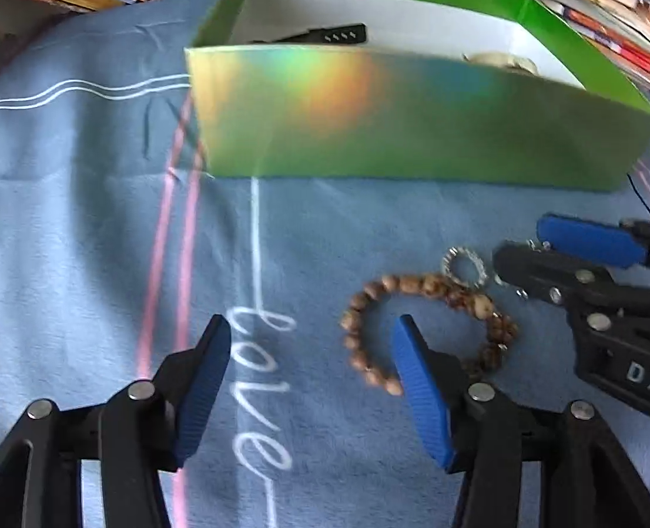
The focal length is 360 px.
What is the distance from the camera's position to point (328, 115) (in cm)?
14.5

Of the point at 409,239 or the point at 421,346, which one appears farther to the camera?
the point at 409,239

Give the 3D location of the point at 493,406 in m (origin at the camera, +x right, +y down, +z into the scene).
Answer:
(0.038, 0.033, 0.071)

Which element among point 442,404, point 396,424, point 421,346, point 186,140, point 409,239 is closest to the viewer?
point 442,404

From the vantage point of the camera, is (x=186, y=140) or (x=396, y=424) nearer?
(x=396, y=424)

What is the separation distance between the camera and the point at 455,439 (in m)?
0.07

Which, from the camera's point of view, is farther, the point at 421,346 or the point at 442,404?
the point at 421,346

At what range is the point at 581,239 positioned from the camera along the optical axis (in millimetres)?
140

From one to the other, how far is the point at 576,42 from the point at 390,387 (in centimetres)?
29.5

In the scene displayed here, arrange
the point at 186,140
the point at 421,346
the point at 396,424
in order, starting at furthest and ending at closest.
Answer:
the point at 186,140 > the point at 396,424 > the point at 421,346

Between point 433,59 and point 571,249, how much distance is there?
11.1 cm

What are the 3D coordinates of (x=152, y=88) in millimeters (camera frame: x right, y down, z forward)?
(-123, -123, 215)

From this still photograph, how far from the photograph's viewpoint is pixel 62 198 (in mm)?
155

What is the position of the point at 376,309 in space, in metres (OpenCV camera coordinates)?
(0.021, 0.019, 0.146)

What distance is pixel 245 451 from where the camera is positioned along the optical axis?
11.3 centimetres

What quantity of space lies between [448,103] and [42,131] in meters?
0.26

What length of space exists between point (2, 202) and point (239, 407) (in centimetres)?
19.3

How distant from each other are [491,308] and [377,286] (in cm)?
5.0

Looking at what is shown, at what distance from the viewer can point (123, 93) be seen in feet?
0.70

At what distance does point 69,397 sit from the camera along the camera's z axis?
11.1 centimetres

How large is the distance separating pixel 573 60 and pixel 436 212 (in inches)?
8.18

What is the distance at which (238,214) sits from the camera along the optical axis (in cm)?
16.5

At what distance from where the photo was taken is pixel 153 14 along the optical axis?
285 mm
